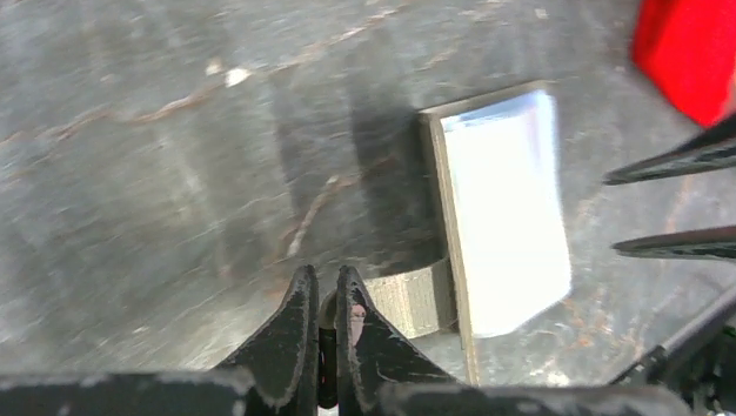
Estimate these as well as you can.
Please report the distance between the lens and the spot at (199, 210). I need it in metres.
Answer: The camera is 0.155 m from the spot at (199, 210).
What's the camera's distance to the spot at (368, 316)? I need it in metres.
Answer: I'd estimate 0.103 m.
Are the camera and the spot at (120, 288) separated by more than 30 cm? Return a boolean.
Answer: false
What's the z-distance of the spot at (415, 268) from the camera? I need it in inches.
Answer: 8.4 in from the camera.
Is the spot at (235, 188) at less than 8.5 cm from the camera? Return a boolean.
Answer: false
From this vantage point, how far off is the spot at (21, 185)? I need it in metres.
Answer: Roughly 0.125 m from the viewpoint.
